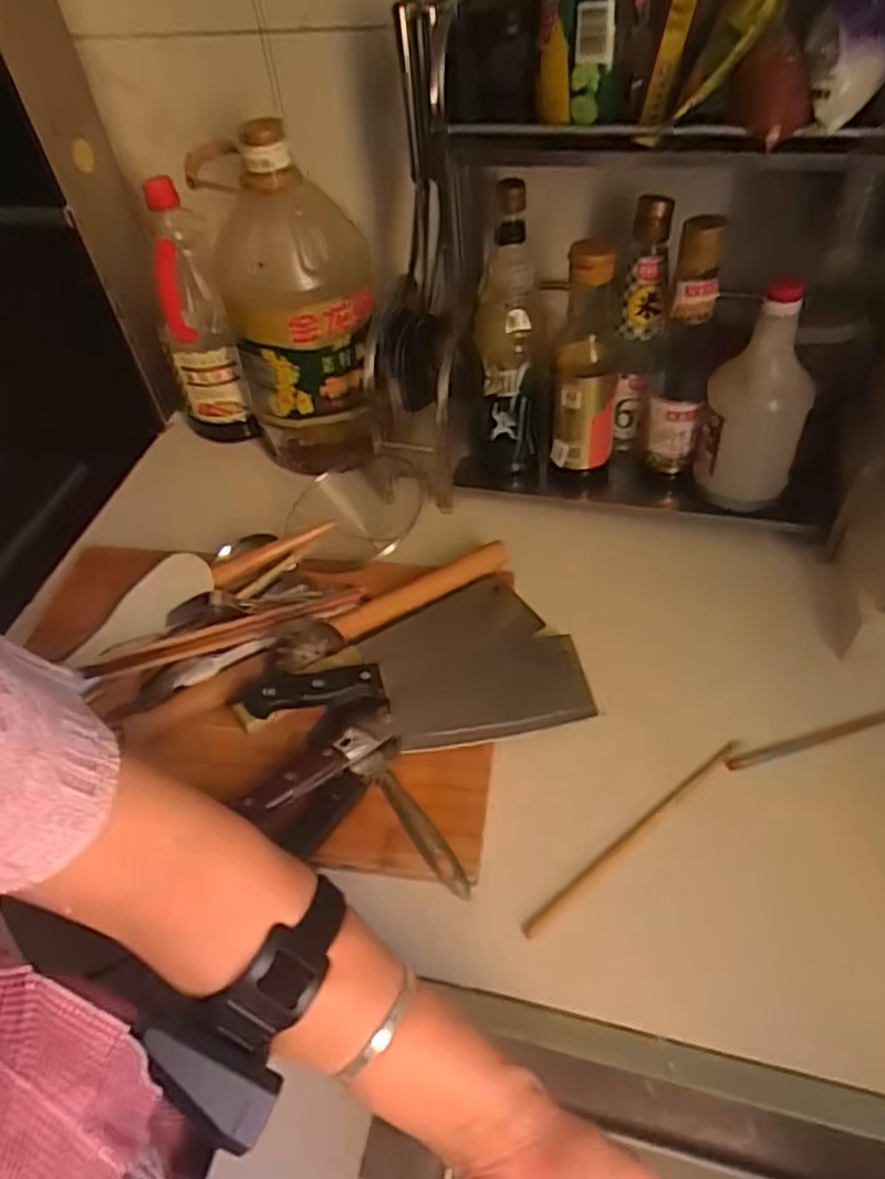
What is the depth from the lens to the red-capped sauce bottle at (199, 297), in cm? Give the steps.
Edge pixels: (155, 175), (226, 443)
True span across the view ~ 30.4 cm
Apparent span = sqrt((226 - 155)**2 + (443 - 175)**2) = 277 px
Focal length ~ 750 px
Depth = focal length * true span / apparent span = 750 * 30.4 / 277 = 82.3 cm
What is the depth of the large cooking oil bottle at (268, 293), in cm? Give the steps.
Edge pixels: (247, 120), (349, 469)
True span across the view ~ 37.2 cm
Apparent span = sqrt((349 - 247)**2 + (469 - 120)**2) = 364 px
Depth = focal length * true span / apparent span = 750 * 37.2 / 364 = 76.6 cm
